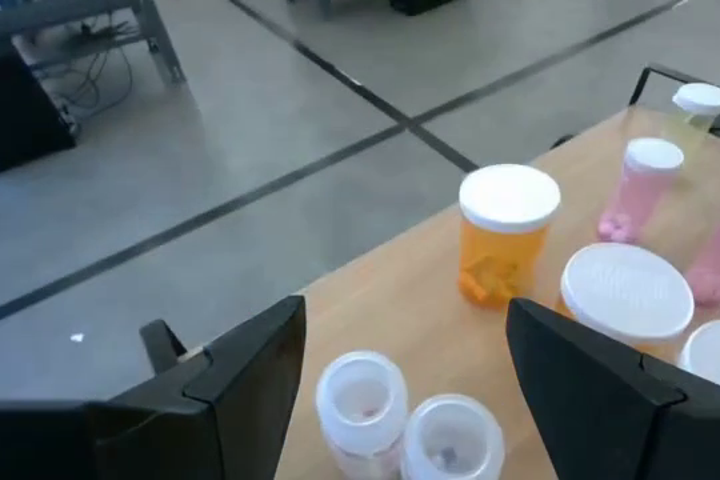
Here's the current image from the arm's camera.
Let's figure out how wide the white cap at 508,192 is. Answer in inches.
1.7 inches
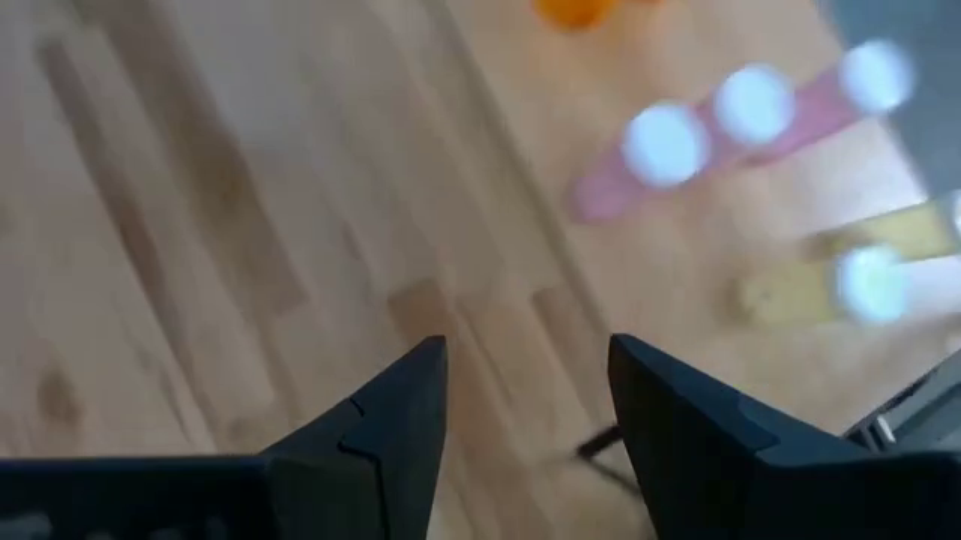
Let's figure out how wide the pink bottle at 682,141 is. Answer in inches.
1.0 inches
